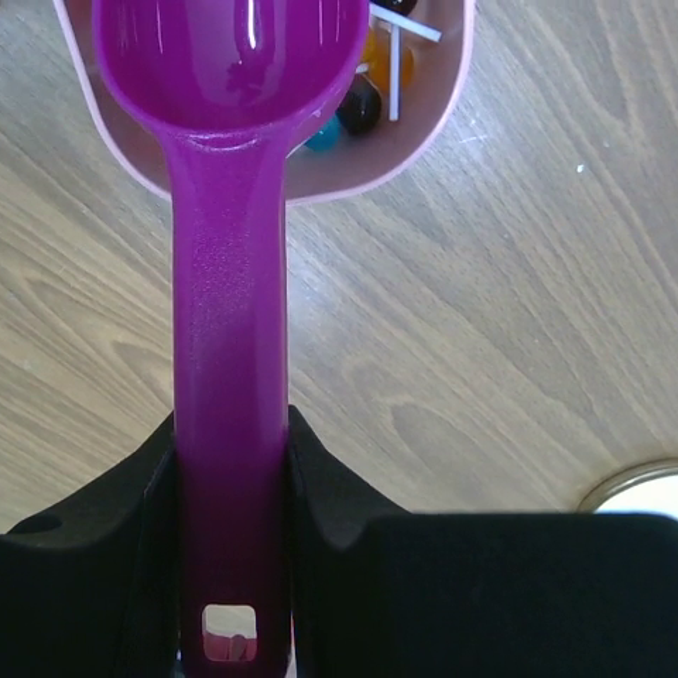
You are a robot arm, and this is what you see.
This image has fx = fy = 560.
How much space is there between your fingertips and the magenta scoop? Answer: About 8.3 centimeters.
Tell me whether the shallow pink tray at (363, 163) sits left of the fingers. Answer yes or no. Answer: No.
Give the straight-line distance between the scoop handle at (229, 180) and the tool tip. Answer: About 6.9 centimeters.
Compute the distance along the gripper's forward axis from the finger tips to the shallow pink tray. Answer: About 7.1 centimeters.
